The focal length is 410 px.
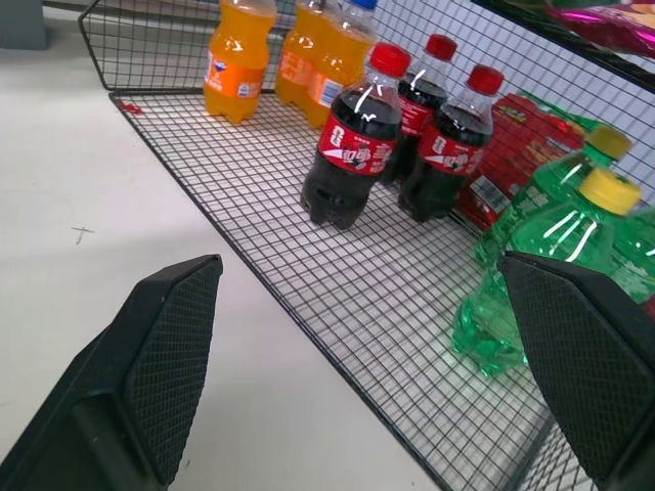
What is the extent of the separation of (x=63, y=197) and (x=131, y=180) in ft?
0.174

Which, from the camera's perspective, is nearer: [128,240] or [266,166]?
[128,240]

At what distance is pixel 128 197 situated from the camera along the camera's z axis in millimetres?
314

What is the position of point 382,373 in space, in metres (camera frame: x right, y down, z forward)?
(0.040, 0.090, 0.276)

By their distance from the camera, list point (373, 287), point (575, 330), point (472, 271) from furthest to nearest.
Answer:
point (472, 271) → point (373, 287) → point (575, 330)

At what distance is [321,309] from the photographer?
0.985ft

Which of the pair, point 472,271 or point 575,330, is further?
point 472,271

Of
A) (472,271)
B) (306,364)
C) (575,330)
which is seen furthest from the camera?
(472,271)

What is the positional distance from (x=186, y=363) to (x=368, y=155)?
0.897ft

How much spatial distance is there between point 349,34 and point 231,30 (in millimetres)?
132

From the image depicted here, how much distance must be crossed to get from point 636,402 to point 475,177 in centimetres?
45.3

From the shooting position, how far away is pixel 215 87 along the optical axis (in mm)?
425

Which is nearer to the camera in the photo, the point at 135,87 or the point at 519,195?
the point at 519,195

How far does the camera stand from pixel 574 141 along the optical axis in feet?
1.455

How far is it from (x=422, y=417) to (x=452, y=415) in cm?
2.5

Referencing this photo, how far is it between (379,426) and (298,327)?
8.2 centimetres

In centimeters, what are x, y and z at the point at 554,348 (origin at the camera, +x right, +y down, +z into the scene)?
(4.5, 2.1, 7.9)

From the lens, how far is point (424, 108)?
1.341 feet

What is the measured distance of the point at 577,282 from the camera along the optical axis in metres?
0.074

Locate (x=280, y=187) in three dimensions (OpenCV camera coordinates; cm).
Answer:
(-4.2, -5.4, 39.9)

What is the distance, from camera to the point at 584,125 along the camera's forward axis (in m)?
0.455

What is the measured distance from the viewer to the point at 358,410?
0.249 meters

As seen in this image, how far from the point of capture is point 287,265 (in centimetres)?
32.1
